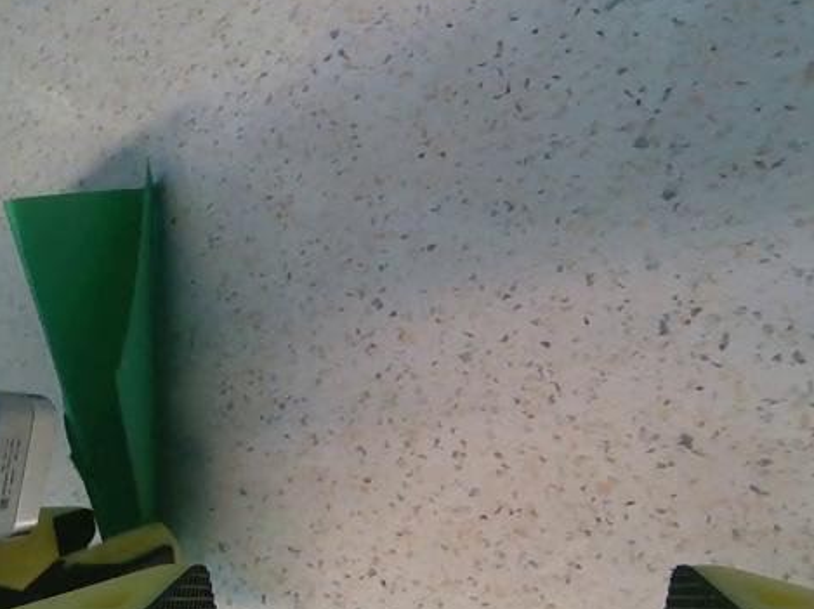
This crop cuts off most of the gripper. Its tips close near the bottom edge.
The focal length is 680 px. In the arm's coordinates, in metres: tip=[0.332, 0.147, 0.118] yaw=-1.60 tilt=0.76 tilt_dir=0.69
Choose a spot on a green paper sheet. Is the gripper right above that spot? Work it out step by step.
Green paper sheet: at (85, 242)
Going straight down, the gripper lands at: (651, 501)
Error right in the picture ≈ -0.215 m
Error up in the picture ≈ 0.096 m
Picture right, in the arm's axes = (cos(yaw), sin(yaw)) = (cos(-1.60), sin(-1.60)) = (-0.029, -1.000)
Picture up, in the arm's axes = (-sin(yaw), cos(yaw)) = (1.000, -0.029)
Move = error right * picture right + error up * picture up = -0.215 * (-0.029, -1.000) + 0.096 * (1.000, -0.029) = (0.102, 0.212) m
Target = tip + move = (0.332, 0.147) + (0.102, 0.212) = (0.434, 0.359) m
Distance to move = sqrt(0.102^2 + 0.212^2) = 0.235 m
Lined up (within 0.02 m)? 0.235 >= 0.02, so no
